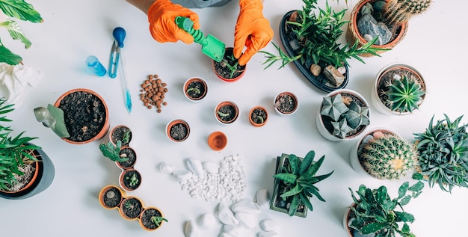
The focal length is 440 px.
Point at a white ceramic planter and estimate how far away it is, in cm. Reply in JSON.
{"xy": [374, 90], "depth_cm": 99.3}
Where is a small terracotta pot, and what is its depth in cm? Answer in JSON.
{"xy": [105, 122], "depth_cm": 94.8}
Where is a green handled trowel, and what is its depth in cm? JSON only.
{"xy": [205, 42], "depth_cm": 92.8}
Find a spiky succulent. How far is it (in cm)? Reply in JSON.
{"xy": [301, 180], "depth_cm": 91.0}
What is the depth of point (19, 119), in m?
0.982
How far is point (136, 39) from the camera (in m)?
1.023
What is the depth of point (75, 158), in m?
0.978
